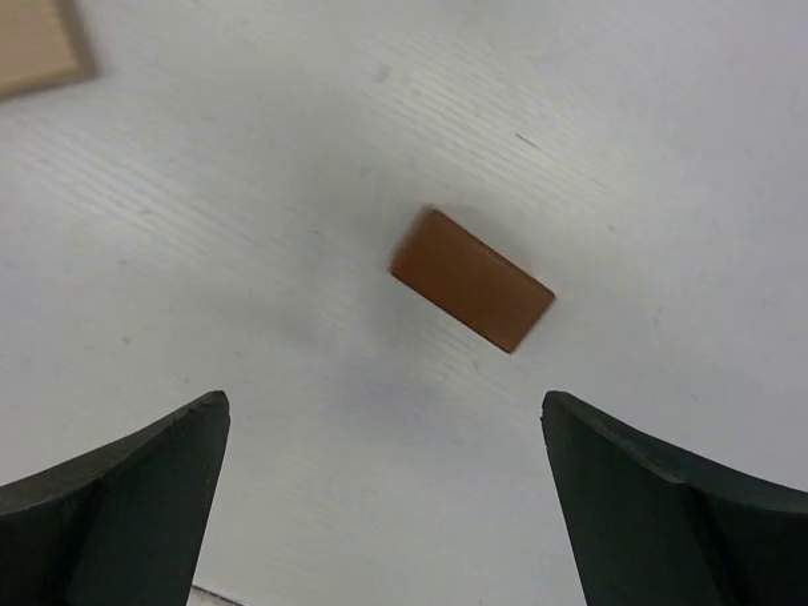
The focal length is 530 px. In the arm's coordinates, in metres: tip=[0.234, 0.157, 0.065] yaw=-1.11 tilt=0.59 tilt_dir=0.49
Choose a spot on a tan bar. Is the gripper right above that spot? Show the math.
Tan bar: at (11, 45)
Where the gripper would land: (392, 316)
Gap right in the picture ≈ -0.138 m
Gap up in the picture ≈ 0.103 m
Picture right, in the arm's axes = (cos(yaw), sin(yaw)) = (cos(-1.11), sin(-1.11)) = (0.445, -0.896)
Picture up, in the arm's axes = (-sin(yaw), cos(yaw)) = (0.896, 0.445)
Move = gap right × picture right + gap up × picture up = -0.138 × (0.445, -0.896) + 0.103 × (0.896, 0.445) = (0.031, 0.169) m
New position = tip + move = (0.234, 0.157) + (0.031, 0.169) = (0.265, 0.326) m
Length of the move = √(0.031² + 0.169²) = 0.172 m
Lined up (within 0.02 m)? 0.172 ≥ 0.02, so no
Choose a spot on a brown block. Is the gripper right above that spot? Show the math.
Brown block: at (473, 280)
Where the gripper would land: (392, 316)
Gap right in the picture ≈ 0.029 m
Gap up in the picture ≈ 0.021 m
Picture right, in the arm's axes = (cos(yaw), sin(yaw)) = (cos(-1.11), sin(-1.11)) = (0.445, -0.896)
Picture up, in the arm's axes = (-sin(yaw), cos(yaw)) = (0.896, 0.445)
Move = gap right × picture right + gap up × picture up = 0.029 × (0.445, -0.896) + 0.021 × (0.896, 0.445) = (0.032, -0.017) m
New position = tip + move = (0.234, 0.157) + (0.032, -0.017) = (0.266, 0.140) m
Length of the move = √(0.032² + (-0.017)²) = 0.036 m
Lined up (within 0.02 m)? 0.036 ≥ 0.02, so no
